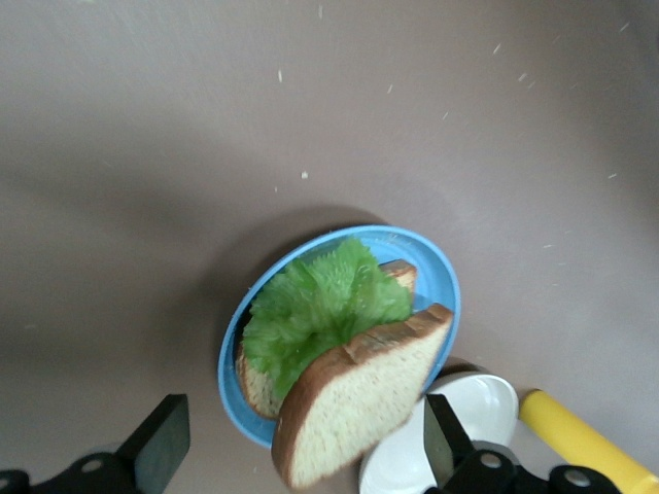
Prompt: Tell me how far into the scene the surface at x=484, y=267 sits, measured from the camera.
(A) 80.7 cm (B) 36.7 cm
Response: B

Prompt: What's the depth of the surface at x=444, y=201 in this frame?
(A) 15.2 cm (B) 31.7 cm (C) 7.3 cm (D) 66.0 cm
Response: B

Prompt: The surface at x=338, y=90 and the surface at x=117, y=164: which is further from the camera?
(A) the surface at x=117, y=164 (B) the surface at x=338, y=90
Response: B

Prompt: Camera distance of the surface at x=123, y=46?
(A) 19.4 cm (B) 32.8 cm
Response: A

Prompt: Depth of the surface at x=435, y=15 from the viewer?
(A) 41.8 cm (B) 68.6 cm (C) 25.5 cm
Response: C

